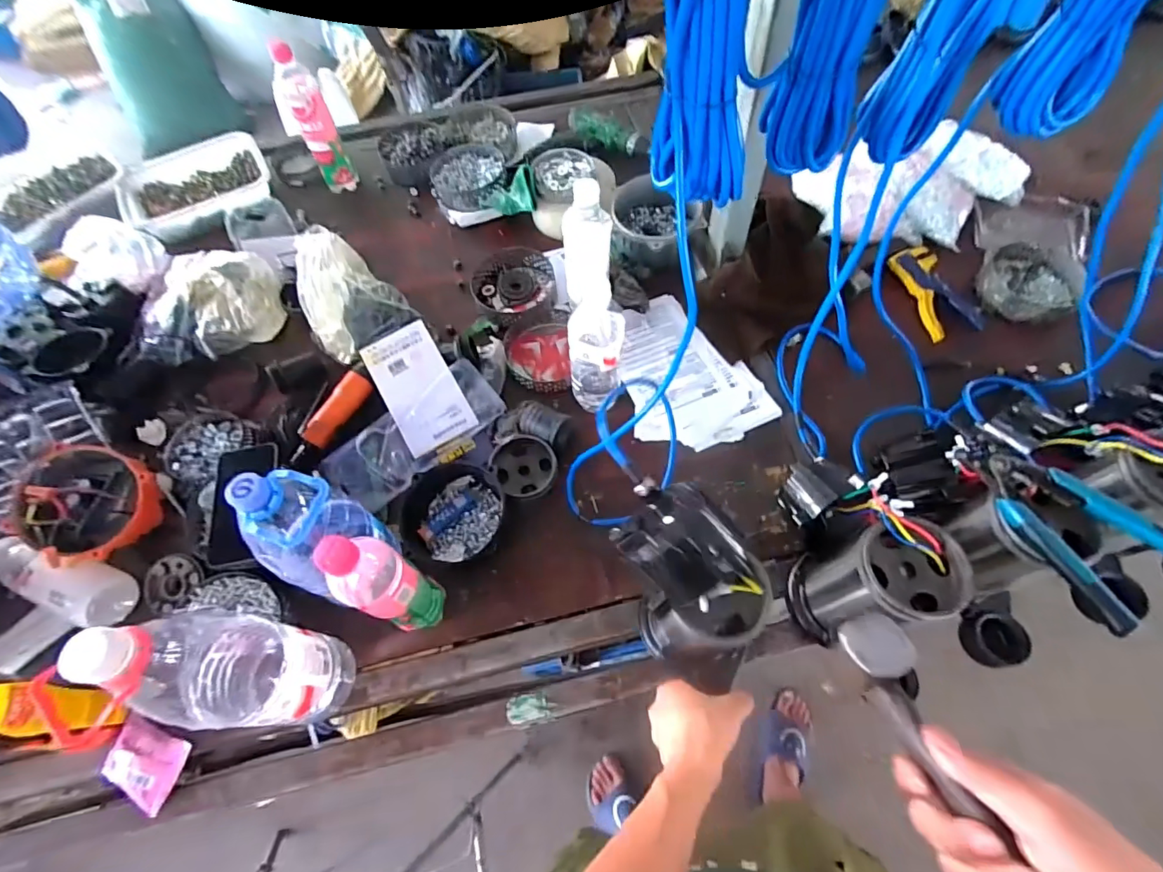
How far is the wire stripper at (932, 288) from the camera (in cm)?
81.9
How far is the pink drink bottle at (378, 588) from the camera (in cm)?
52.1
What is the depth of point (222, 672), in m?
0.416
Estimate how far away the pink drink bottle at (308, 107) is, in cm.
90.9
